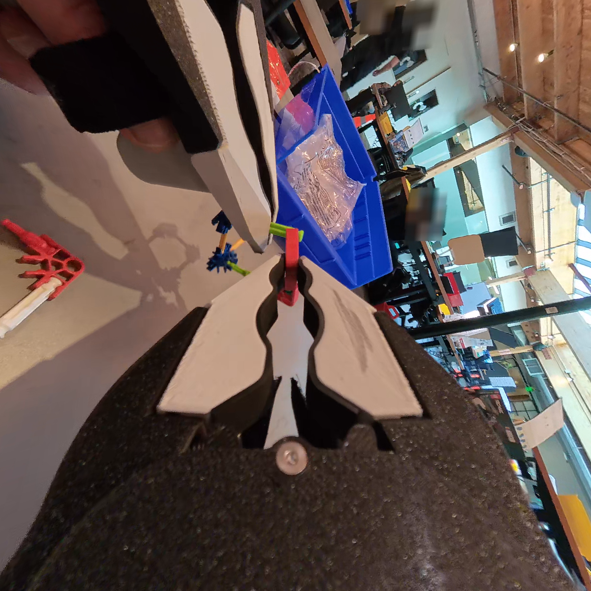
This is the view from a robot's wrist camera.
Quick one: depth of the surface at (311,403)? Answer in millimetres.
Approx. 80mm.
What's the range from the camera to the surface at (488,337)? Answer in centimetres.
Approx. 300.5cm.
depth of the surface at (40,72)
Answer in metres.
Approx. 0.075m.
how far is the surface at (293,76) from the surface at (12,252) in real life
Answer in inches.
Approx. 134.5in.
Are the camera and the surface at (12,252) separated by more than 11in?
No.
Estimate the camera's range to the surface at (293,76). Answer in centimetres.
Approx. 269.2cm.
